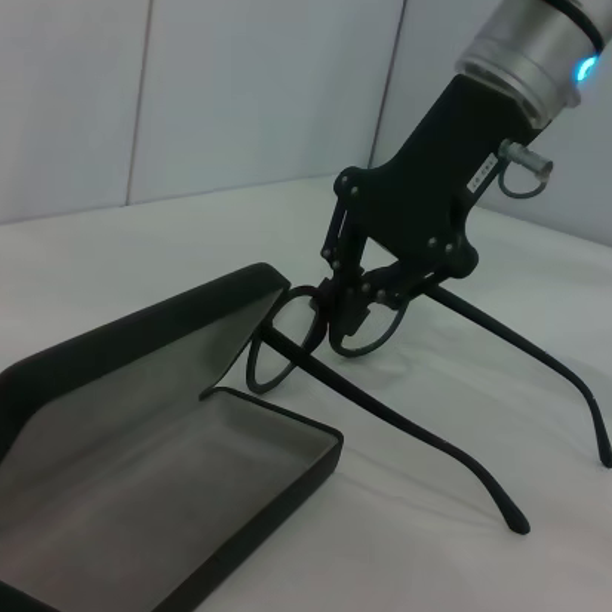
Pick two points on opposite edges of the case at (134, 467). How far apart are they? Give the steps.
True size ≈ 9.5 cm
Endpoints: (81, 337), (192, 609)
Size in pixels = √((192 − 81)² + (609 − 337)²) = 294 px
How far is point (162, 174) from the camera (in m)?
0.714
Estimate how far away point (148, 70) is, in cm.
66.1
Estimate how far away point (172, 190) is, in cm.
73.2
